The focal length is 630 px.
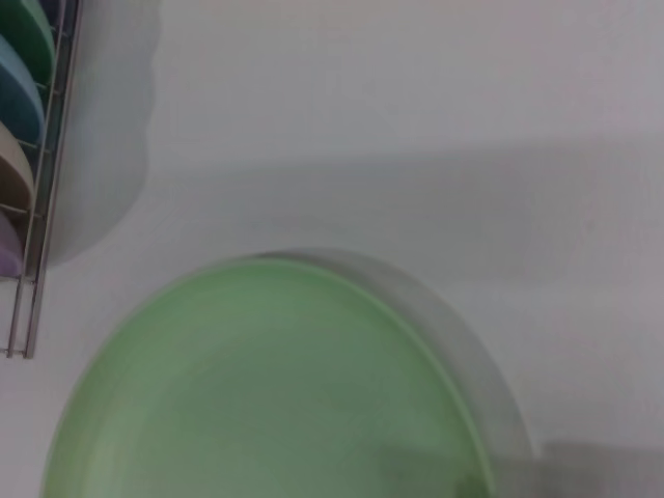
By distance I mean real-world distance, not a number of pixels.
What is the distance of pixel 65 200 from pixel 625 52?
282 millimetres

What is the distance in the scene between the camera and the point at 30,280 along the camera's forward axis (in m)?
0.339

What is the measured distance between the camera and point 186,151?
0.314 metres

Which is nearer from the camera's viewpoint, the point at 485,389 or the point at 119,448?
the point at 485,389

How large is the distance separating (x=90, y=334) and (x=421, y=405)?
7.01 inches

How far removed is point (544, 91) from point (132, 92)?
0.218 meters

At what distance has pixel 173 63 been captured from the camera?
1.094 ft

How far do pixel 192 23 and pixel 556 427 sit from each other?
10.41 inches

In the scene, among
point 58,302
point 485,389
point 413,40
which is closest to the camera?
point 485,389

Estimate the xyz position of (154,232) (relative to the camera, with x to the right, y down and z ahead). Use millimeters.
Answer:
(-91, -9, 311)

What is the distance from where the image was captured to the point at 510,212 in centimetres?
23.0

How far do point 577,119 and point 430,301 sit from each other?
8.4 centimetres

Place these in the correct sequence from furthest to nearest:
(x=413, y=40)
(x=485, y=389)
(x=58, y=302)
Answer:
(x=58, y=302)
(x=413, y=40)
(x=485, y=389)

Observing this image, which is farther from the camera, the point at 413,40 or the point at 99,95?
the point at 99,95

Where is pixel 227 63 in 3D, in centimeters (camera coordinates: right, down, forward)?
(-5.6, -9.3, 31.5)

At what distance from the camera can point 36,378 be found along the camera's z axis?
0.325 meters

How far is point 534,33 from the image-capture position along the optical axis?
0.243 metres

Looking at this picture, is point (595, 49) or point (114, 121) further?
point (114, 121)

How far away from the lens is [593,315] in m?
0.209

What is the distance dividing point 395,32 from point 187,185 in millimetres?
122

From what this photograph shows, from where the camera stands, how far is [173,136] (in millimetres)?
320

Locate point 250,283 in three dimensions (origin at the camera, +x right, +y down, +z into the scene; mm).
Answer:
(-37, 14, 263)

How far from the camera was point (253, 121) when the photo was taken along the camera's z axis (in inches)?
11.74
